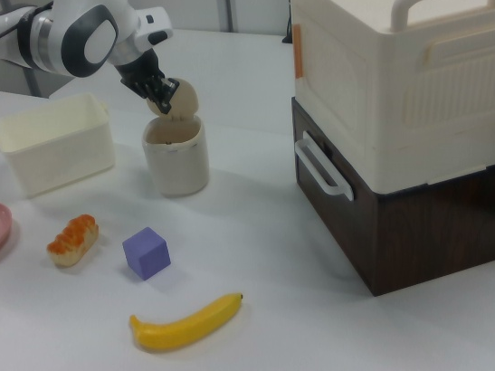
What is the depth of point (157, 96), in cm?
103.0
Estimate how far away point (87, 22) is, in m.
0.80
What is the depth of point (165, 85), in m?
1.00
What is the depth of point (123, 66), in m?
0.94
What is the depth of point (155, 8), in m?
0.94
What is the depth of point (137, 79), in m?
0.97
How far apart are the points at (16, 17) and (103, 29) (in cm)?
13.9
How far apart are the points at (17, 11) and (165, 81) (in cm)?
27.4
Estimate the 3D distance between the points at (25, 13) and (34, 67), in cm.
8.3
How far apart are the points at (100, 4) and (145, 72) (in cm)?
16.8
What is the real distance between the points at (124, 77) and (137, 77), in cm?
2.6
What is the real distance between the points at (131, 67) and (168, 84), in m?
0.08
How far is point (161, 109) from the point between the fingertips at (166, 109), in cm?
1.7
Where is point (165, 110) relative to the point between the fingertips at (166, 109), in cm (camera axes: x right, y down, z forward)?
-0.2, 0.3, -1.7
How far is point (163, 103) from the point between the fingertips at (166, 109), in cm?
3.5
